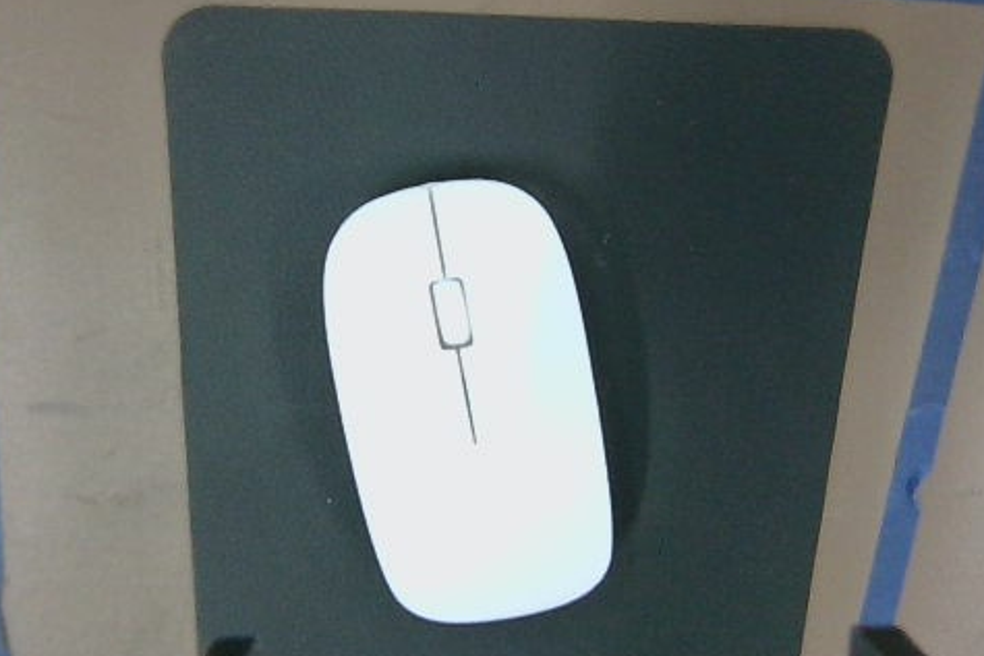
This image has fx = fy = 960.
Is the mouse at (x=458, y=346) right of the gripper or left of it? I'd say left.
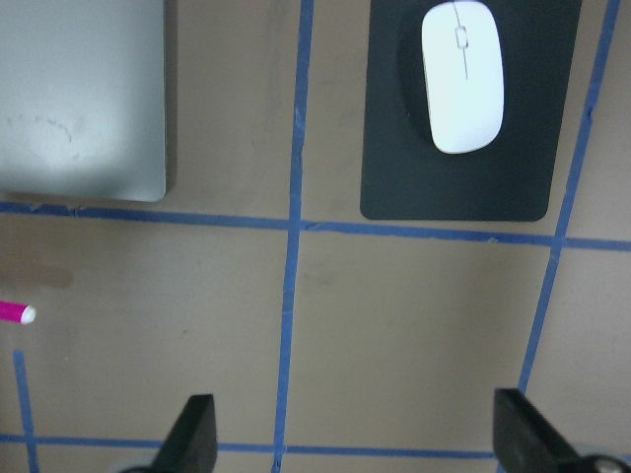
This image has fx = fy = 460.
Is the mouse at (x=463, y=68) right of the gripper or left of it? I'd say right.
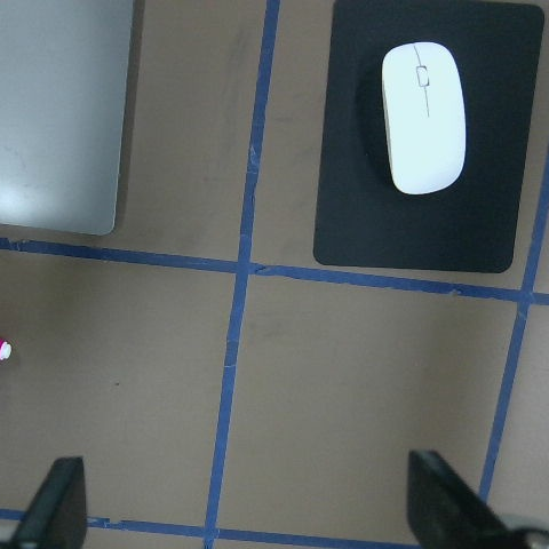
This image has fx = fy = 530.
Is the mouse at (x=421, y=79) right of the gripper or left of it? I'd say right.
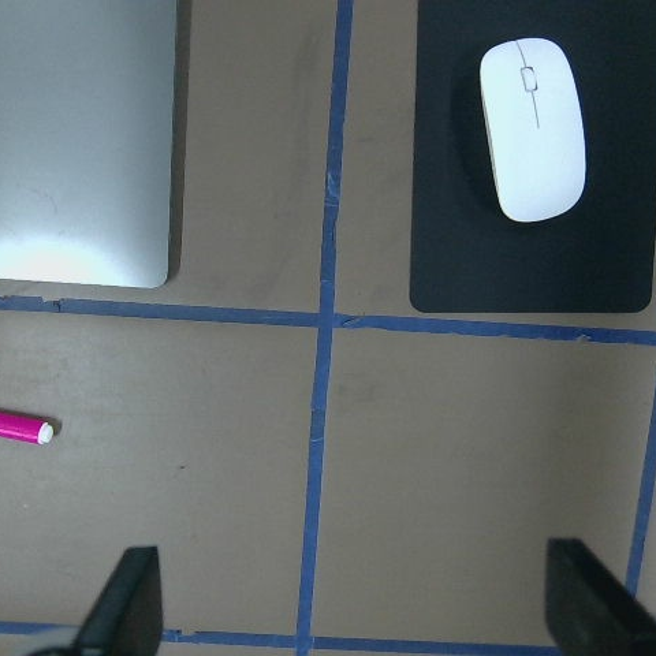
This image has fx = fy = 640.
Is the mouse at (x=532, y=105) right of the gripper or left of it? I'd say right.
